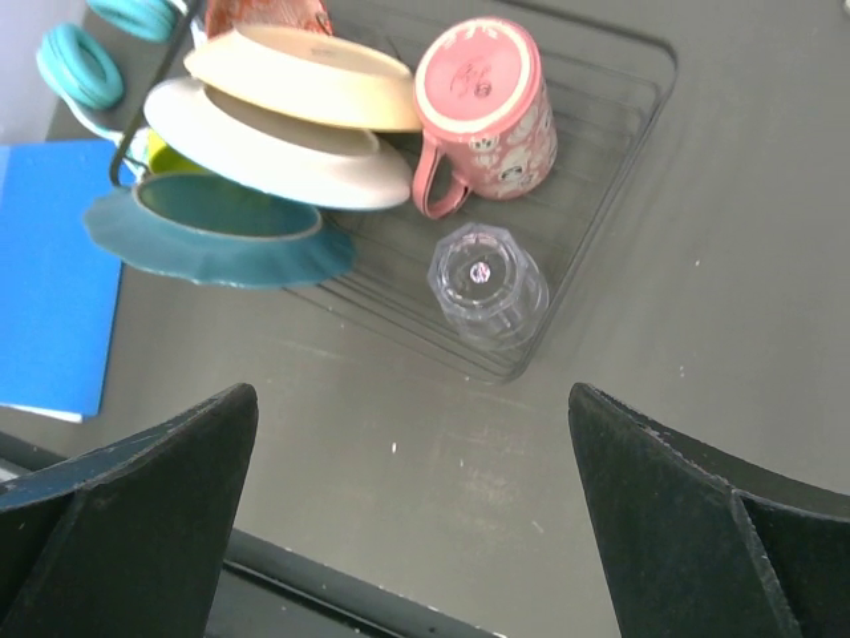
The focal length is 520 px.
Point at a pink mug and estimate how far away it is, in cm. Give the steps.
Pixel: (480, 89)
Edge pixels: (424, 124), (548, 101)
Apparent span = √((548 - 424)² + (124 - 101)²) = 126 px
Physical span ≈ 8.5 cm
Distance from the camera = focal length × physical span / apparent span = 520 × 8.5 / 126 = 35.1 cm
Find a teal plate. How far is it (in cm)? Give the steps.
Pixel: (202, 229)
Edge pixels: (94, 203), (352, 263)
Apparent span = √((352 - 94)² + (263 - 203)²) = 265 px
Physical span ≈ 19.3 cm
Distance from the camera = focal length × physical span / apparent span = 520 × 19.3 / 265 = 37.9 cm
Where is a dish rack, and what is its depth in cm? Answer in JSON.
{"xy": [608, 73], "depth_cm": 45.2}
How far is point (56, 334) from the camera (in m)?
0.589
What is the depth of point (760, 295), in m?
0.395
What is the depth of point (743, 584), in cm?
7.0
